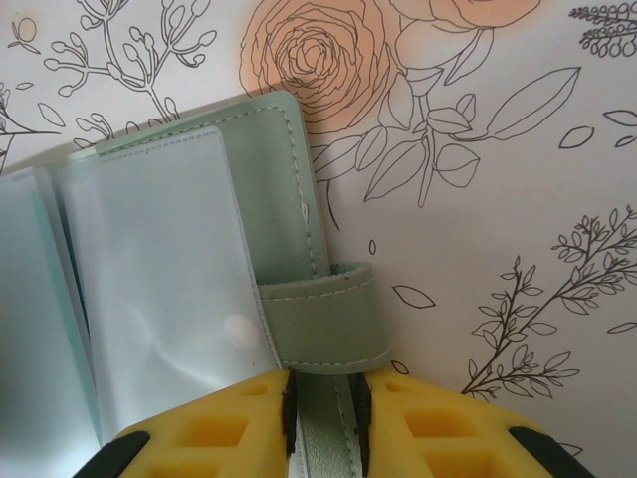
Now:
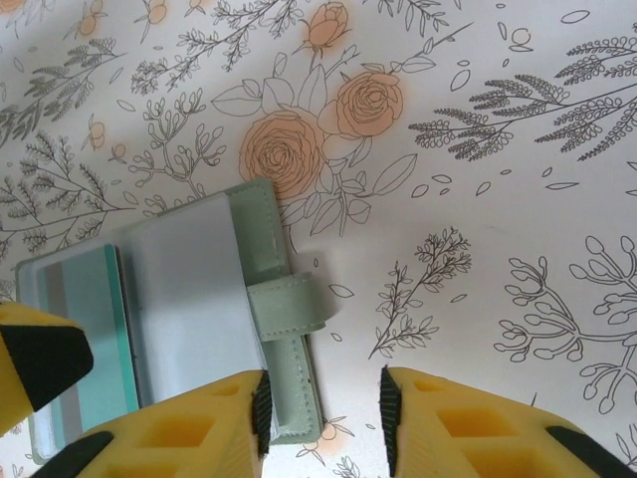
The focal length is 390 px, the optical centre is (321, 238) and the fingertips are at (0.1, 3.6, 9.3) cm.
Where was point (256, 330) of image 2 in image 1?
[276, 353]
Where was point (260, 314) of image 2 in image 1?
[283, 332]
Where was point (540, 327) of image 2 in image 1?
out of view
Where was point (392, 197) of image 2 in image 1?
[522, 145]
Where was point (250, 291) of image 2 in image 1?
[266, 294]
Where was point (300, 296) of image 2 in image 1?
[354, 309]
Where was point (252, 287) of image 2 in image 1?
[270, 288]
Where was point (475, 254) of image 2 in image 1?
out of view
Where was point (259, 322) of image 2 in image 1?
[280, 343]
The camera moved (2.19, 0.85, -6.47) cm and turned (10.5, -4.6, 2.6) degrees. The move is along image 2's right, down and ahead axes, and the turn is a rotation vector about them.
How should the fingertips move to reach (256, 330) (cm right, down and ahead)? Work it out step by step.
Match in image 1: (276, 353)
Lens distortion: small
Corrected for the turn = (276, 353) rotated by (-10.5, 4.6, -2.6) degrees = (313, 437)
Parallax in y = 437 - 330 = 107 px
Pixels from centre = 437 - 238 = 199 px
Depth = (focal length × move down - pixels from centre × move ahead) / parallax = (390 × 0.85 - 199 × (-6.47)) / 107 = (331.5 - (-1287.53)) / 107 = 1619.03 / 107 = 15.1 cm
Right of the camera = (x - centre x) × depth / focal length = (256 - 321) × 15.1 / 390 = -2.5 cm
Down from the camera = (y - centre y) × depth / focal length = (330 - 238) × 15.1 / 390 = 3.6 cm
From the fingertips = (right, down, depth) - fingertips = (-2.5, 3.6, 15.1) - (0.1, 3.6, 9.3) = (-2.6, 0.0, 5.8) cm
Between the fingers? no
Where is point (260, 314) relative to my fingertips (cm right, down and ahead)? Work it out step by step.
Match in image 1: (283, 332)
Lens distortion: small
Corrected for the turn = (283, 332) rotated by (-10.5, 4.6, -2.6) degrees = (319, 413)
Parallax in y = 413 - 314 = 99 px
Pixels from centre = 413 - 238 = 175 px
Depth = (focal length × move down - pixels from centre × move ahead) / parallax = (390 × 0.85 - 175 × (-6.47)) / 99 = (331.5 - (-1132.25)) / 99 = 1463.75 / 99 = 14.8 cm
Right of the camera = (x - centre x) × depth / focal length = (260 - 321) × 14.8 / 390 = -2.3 cm
Down from the camera = (y - centre y) × depth / focal length = (314 - 238) × 14.8 / 390 = 2.9 cm
From the fingertips = (right, down, depth) - fingertips = (-2.3, 2.9, 14.8) - (0.1, 3.6, 9.3) = (-2.4, -0.7, 5.5) cm
Between the fingers? no
